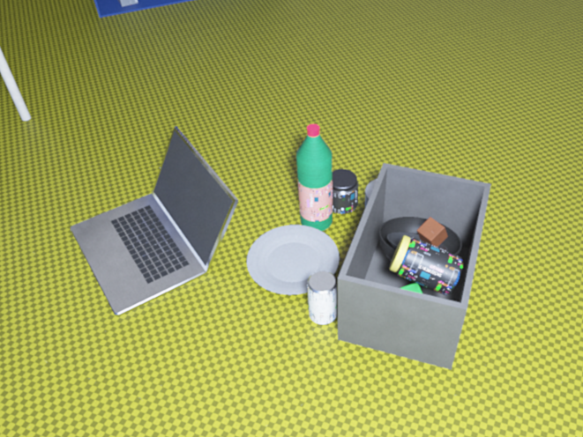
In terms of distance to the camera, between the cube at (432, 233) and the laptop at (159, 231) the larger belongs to the laptop.
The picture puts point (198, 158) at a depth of 1.53 m.
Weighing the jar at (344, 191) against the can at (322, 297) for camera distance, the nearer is the can.
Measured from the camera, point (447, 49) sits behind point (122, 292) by 0.76 m.
